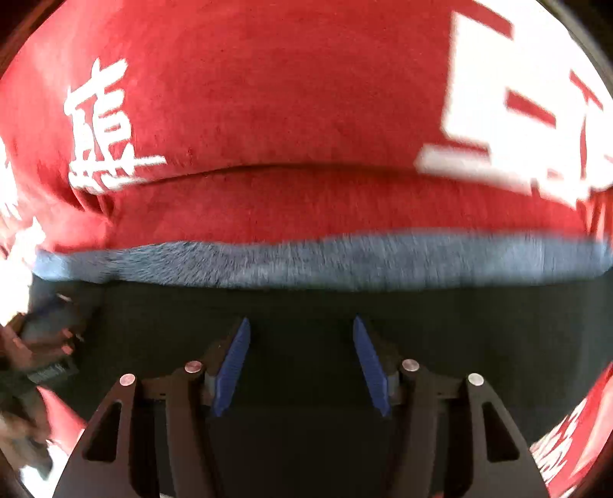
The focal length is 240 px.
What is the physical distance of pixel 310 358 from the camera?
0.397 ft

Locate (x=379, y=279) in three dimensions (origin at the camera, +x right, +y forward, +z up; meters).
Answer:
(0.046, 0.136, -0.011)

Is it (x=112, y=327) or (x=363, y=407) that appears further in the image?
(x=112, y=327)

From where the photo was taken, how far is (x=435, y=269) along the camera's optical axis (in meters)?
0.134

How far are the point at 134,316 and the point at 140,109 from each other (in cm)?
15.1

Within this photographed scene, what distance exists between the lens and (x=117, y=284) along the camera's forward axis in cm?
14.8

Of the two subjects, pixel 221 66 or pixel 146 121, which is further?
pixel 146 121

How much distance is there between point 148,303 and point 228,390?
10.4cm

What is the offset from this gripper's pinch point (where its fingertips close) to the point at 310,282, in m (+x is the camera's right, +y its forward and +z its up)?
(0.004, 0.010, 0.024)

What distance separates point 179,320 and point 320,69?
17.3cm

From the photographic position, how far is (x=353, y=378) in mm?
114

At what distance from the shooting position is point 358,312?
5.19 inches

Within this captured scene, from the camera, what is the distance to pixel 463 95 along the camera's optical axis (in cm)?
9.3

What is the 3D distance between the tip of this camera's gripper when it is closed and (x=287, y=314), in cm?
1.2

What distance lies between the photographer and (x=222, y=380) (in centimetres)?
7.2

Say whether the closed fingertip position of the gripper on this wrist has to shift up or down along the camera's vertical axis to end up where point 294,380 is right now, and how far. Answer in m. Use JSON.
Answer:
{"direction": "down", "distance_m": 0.028}

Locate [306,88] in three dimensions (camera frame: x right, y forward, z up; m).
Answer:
(0.003, 0.107, 0.098)

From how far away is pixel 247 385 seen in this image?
11.5 cm

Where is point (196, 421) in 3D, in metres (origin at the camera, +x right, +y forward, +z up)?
(-0.031, 0.052, -0.047)

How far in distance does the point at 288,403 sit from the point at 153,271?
0.126 m

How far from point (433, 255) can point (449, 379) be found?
3.48 inches

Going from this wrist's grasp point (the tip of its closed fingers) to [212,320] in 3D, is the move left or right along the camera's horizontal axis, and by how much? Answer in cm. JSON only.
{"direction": "left", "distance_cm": 5.5}

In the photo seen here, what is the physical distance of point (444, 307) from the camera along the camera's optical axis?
12.9cm

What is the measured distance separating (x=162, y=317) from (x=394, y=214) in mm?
166

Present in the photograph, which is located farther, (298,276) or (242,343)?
(298,276)
